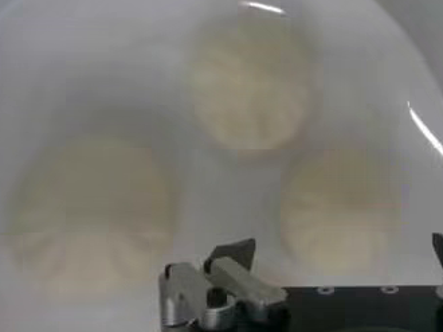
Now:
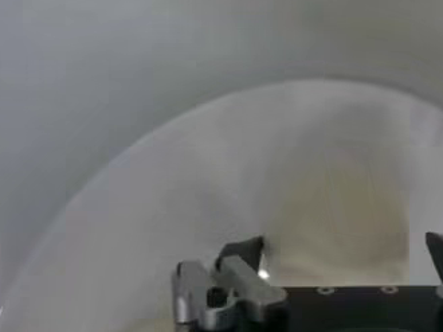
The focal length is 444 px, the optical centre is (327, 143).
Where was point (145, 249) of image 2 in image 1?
[70, 76]
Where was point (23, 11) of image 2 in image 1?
out of view
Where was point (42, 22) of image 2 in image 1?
out of view
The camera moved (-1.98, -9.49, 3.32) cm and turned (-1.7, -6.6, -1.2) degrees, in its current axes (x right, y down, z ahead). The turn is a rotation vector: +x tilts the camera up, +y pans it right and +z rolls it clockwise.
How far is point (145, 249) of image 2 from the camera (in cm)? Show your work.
Same point in image 1: (70, 76)
Lens distortion: small
Corrected for the turn = (70, 76) rotated by (1.7, 6.6, 1.2) degrees = (135, 62)
Shift in y = 62 - 249 = -187 px
Pixels from centre = 62 - 143 = -81 px
Depth = (focal length × move down - pixels from centre × move ahead) / shift = (444 × (-9.49) - (-81) × 3.32) / (-187) = (-4213.56 - (-268.92)) / (-187) = -3944.64 / (-187) = 21.1 cm
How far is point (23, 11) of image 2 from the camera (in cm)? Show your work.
Same point in image 1: out of view, so can't triangulate
Depth by eye ≈ 20.7 cm
